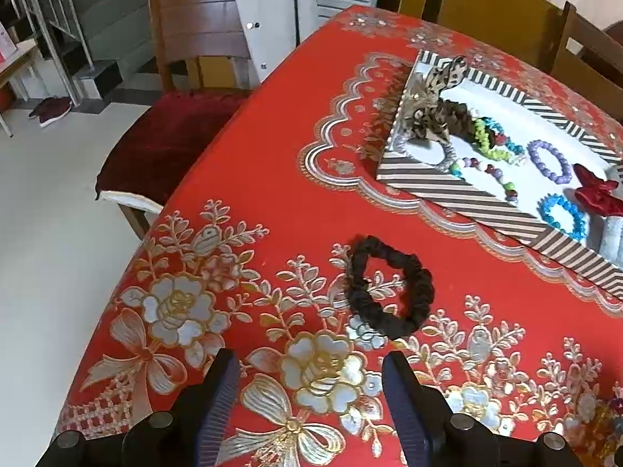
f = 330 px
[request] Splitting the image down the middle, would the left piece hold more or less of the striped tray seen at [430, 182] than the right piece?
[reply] less
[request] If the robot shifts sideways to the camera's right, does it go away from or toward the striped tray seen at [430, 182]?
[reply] toward
